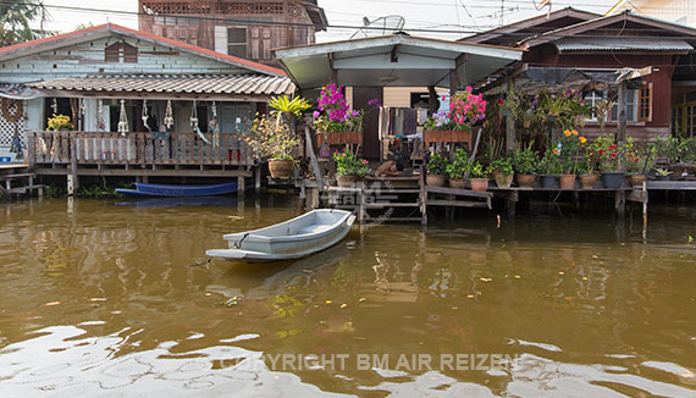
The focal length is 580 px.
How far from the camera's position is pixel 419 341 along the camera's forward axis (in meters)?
5.43

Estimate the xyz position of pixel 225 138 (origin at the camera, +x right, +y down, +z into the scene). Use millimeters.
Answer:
(-3679, -1812, 17347)

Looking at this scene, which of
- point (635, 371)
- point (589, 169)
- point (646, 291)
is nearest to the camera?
point (635, 371)

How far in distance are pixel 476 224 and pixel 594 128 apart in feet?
23.6

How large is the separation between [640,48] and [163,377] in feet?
53.8

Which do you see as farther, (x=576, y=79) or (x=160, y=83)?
(x=160, y=83)

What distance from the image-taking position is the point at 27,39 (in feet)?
91.3

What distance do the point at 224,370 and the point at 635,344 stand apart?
3.72m

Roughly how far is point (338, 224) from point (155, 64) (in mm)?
13095

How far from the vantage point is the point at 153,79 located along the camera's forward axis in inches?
745

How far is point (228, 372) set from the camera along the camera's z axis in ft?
15.5

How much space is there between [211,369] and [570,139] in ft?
33.5

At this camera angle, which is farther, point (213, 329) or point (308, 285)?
point (308, 285)

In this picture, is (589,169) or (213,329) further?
(589,169)

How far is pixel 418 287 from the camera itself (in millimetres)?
7341

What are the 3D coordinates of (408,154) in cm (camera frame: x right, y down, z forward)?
(165, -122, 1569)

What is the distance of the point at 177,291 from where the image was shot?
7.12 m

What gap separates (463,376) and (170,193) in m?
14.6

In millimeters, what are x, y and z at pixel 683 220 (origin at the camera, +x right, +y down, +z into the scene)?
(8016, 512, 13638)

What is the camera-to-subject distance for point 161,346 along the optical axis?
208 inches

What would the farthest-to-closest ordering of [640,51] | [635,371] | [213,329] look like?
[640,51] > [213,329] > [635,371]

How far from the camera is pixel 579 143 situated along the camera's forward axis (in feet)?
42.1

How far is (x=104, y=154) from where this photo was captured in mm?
17550
